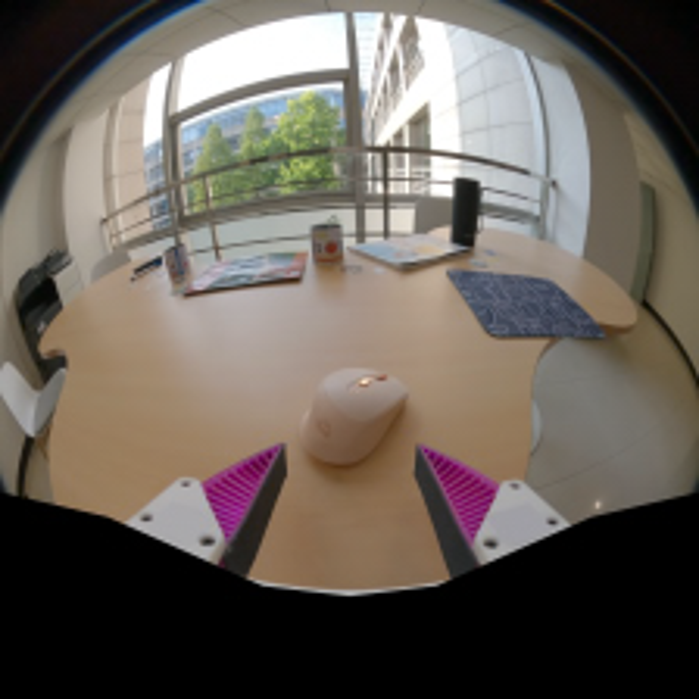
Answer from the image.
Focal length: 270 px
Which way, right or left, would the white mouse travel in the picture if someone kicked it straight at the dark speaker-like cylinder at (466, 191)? right
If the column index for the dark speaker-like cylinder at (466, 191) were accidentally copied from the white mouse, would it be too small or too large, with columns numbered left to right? too small
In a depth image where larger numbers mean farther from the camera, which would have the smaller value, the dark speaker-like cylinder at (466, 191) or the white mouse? the white mouse
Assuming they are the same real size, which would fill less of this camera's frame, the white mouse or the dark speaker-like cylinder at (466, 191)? the dark speaker-like cylinder
